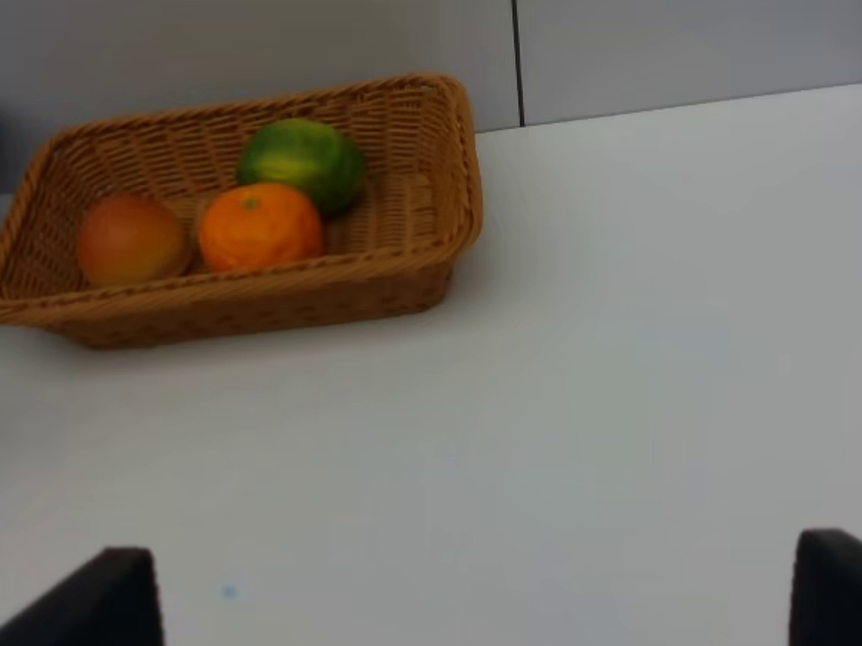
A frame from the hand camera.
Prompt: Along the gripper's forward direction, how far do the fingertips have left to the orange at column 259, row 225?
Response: 41 centimetres

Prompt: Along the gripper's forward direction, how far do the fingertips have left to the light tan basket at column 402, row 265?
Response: 36 centimetres

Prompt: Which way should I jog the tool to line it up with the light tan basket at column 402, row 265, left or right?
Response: Left

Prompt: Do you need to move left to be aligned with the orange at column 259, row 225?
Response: Yes

